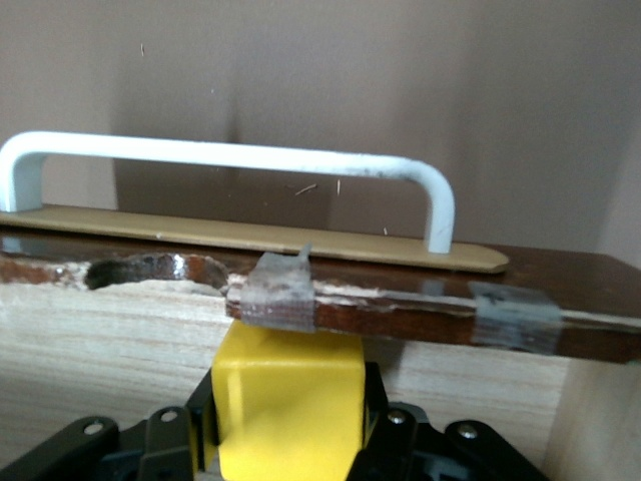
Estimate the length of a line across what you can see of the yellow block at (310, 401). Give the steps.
Actual span ≈ 5.0 cm
Endpoints: (214, 401), (365, 401)
Apparent span = 365 − 214 = 151 px
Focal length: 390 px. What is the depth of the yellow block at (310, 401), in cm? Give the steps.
Distance from the camera = focal length × actual span / apparent span = 390 × 5.0 / 151 = 12.9 cm
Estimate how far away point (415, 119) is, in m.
0.27
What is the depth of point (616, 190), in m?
0.26
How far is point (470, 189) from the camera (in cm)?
27.3
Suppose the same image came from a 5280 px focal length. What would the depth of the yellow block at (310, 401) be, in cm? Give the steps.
Distance from the camera = focal length × actual span / apparent span = 5280 × 5.0 / 151 = 174.8 cm
